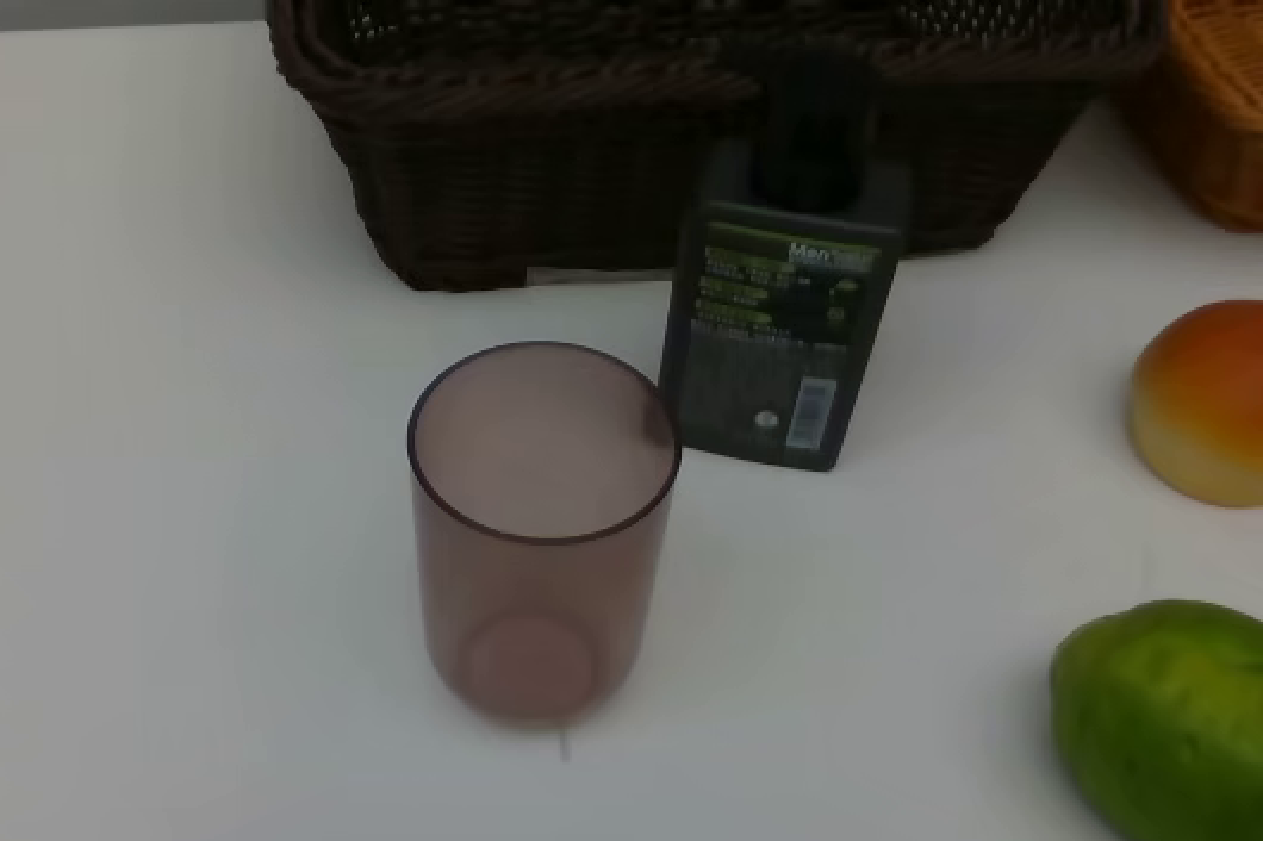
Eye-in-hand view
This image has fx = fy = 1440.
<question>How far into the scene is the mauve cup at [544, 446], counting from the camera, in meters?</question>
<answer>Its depth is about 0.390 m.</answer>
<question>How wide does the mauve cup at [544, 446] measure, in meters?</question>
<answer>It's about 0.061 m across.</answer>
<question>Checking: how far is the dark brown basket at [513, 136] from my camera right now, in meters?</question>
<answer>That's 0.465 m.</answer>
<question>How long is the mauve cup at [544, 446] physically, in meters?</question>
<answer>Looks like 0.107 m.</answer>
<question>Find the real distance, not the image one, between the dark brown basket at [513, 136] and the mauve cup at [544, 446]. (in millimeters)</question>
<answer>Around 130 mm.</answer>
